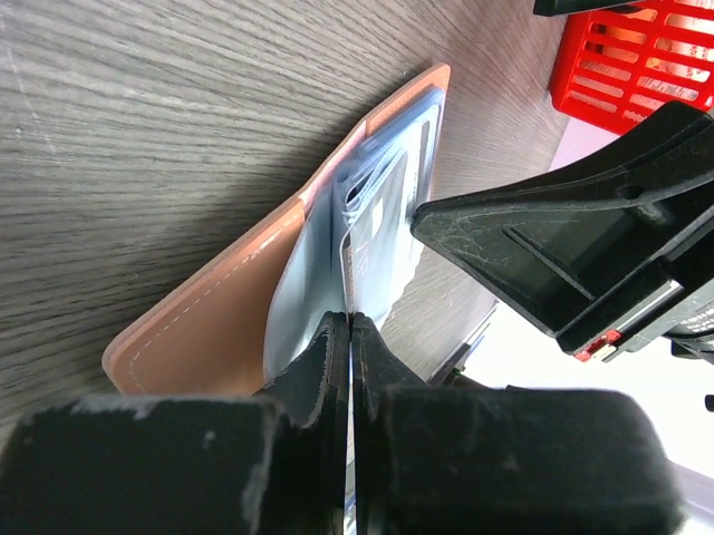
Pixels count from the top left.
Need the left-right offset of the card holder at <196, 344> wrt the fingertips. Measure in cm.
3.6 cm left

